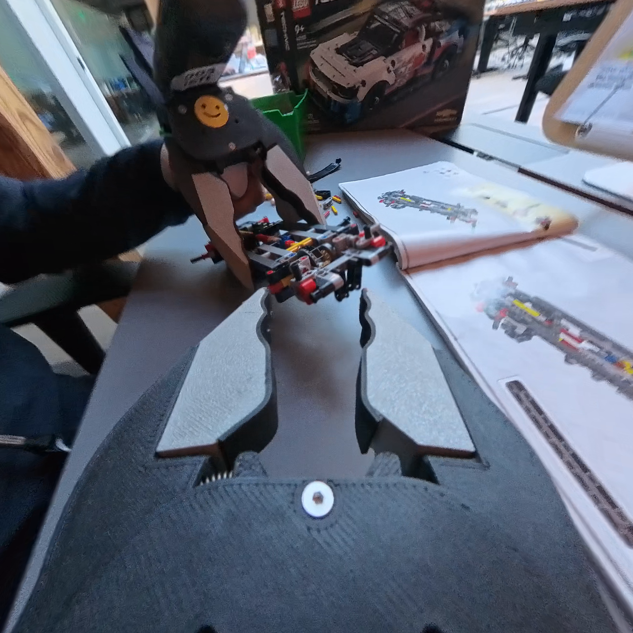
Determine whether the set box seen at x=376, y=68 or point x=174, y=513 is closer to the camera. Point x=174, y=513.
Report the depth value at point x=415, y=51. 55.2 cm.
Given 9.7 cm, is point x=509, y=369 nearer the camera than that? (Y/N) N.
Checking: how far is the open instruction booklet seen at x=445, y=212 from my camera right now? 32.4 cm.
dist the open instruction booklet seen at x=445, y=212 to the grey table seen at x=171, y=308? 34.5 cm.
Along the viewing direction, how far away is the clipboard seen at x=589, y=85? 29.5 cm.
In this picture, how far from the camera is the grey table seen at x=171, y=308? 30.3 cm.
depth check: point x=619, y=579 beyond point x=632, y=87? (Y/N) N.
